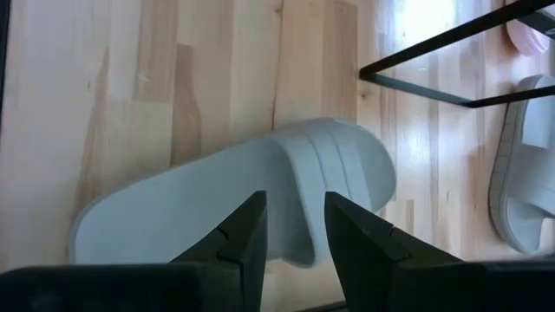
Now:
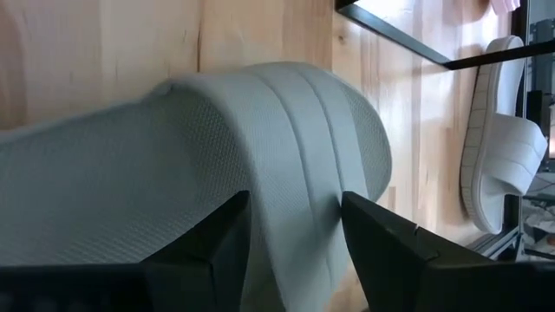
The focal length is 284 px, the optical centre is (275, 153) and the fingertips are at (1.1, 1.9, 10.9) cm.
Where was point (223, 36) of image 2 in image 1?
[287, 104]
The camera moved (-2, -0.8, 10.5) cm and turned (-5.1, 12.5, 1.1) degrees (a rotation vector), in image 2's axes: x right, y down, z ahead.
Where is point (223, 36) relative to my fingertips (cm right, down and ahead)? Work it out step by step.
Match in image 1: (287, 104)
Lens distortion: small
Corrected for the turn = (287, 104) rotated by (5.1, -12.5, -1.1) degrees = (223, 77)
Shift in y = 77 - 36 = 41 px
Pixels from centre = 77 - 153 = -76 px
Depth = (focal length * move down - pixels from centre * move ahead) / shift = (284 * (-0.8) - (-76) * 10.5) / 41 = (-227.2 - (-798)) / 41 = 570.8 / 41 = 13.9 cm
Right of the camera = (x - centre x) * depth / focal length = (223 - 275) * 13.9 / 284 = -2.5 cm
Down from the camera = (y - centre y) * depth / focal length = (36 - 153) * 13.9 / 284 = -5.7 cm
From the fingertips = (right, down, depth) - fingertips = (-2.5, -5.7, 13.9) - (1.1, 1.9, 10.9) = (-3.6, -7.6, 3.0) cm
If I closed now, would that point be between the fingertips? no
